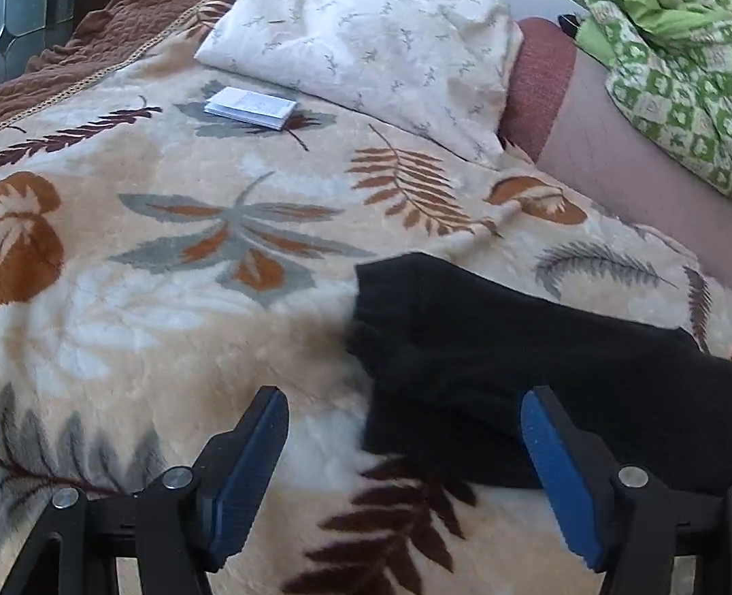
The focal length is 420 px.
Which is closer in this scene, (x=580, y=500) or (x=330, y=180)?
(x=580, y=500)

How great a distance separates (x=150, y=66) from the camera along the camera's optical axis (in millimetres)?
378

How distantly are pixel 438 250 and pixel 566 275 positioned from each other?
0.146 metres

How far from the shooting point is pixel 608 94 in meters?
0.479

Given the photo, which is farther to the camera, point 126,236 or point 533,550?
point 126,236

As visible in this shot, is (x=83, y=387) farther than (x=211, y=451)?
Yes

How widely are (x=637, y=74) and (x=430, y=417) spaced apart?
53.8 cm

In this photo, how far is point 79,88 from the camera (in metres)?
0.325

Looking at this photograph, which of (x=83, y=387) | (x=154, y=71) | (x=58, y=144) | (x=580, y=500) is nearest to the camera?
(x=580, y=500)

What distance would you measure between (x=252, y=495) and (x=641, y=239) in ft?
1.979

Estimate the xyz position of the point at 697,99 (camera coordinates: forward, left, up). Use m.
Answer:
(0.407, -0.470, 0.284)

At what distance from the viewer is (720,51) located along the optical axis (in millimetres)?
337

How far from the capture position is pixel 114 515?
0.066 meters

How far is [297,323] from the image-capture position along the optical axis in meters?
0.194

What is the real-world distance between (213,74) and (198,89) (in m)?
0.050

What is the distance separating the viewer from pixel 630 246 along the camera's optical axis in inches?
18.15

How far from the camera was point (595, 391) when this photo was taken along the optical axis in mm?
208

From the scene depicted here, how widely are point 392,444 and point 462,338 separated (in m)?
0.069

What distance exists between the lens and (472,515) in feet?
0.550

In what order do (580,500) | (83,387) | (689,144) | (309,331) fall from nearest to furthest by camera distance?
(580,500) → (83,387) → (309,331) → (689,144)

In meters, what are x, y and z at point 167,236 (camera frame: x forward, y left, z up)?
(0.231, 0.121, 0.035)

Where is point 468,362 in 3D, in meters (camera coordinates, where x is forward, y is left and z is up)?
(0.202, -0.050, -0.033)

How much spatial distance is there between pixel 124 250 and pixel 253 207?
97 millimetres
